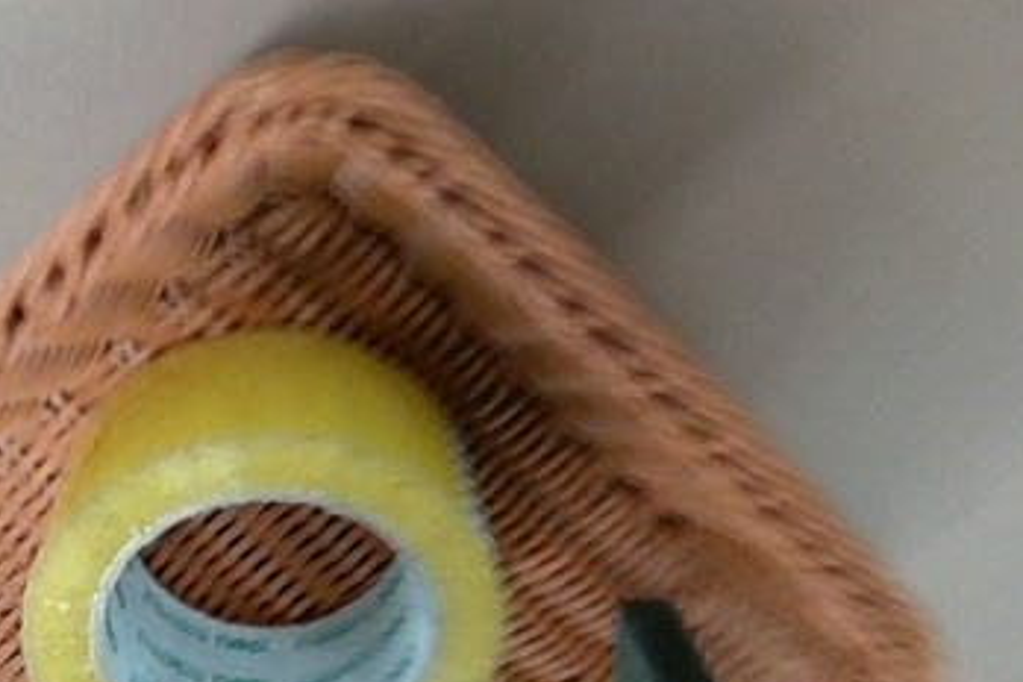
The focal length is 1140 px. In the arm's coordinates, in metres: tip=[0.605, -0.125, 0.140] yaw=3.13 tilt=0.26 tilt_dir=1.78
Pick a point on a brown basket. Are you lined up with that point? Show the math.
Brown basket: at (310, 198)
Where the gripper would land: (287, 283)
Error right in the image ≈ 0.006 m
Error up in the image ≈ 0.022 m
Image right, in the arm's axes = (cos(yaw), sin(yaw)) = (cos(3.13), sin(3.13)) = (-1.000, 0.012)
Image up, in the arm's axes = (-sin(yaw), cos(yaw)) = (-0.012, -1.000)
Move = error right × image right + error up × image up = 0.006 × (-1.000, 0.012) + 0.022 × (-0.012, -1.000) = (-0.006, -0.022) m
Target = tip + move = (0.605, -0.125) + (-0.006, -0.022) = (0.599, -0.147) m
Distance to move = √((-0.006)² + (-0.022)²) = 0.023 m
Lined up (within 0.02 m)? 0.023 ≥ 0.02, so no
